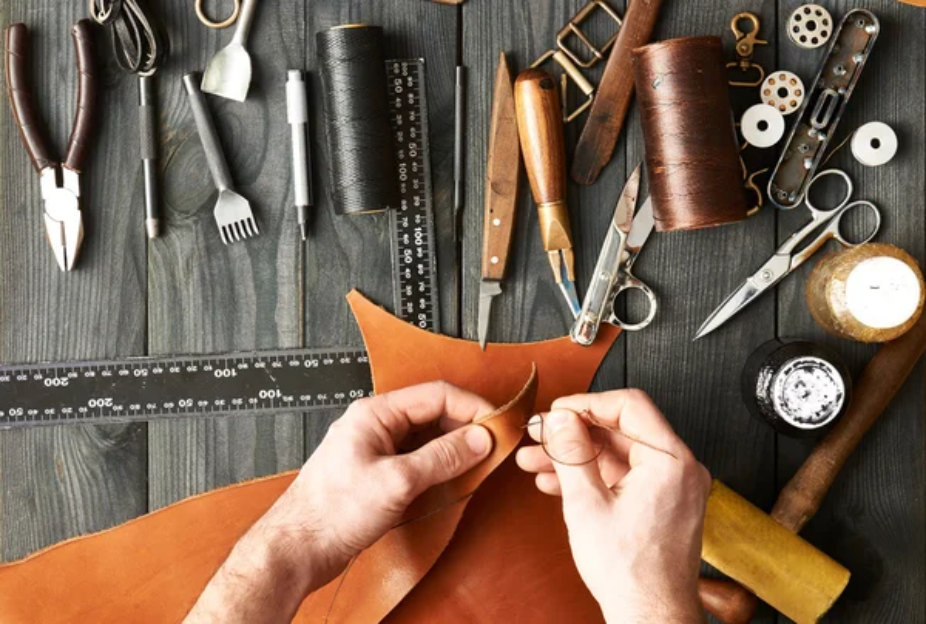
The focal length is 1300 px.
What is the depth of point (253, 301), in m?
0.79
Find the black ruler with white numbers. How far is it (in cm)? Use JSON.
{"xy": [414, 198], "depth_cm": 78.2}
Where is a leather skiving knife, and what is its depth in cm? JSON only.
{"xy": [500, 195], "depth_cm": 77.0}
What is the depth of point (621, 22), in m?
0.78
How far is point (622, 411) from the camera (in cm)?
68.9
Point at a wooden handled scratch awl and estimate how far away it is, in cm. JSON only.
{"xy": [548, 170], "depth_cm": 75.6}
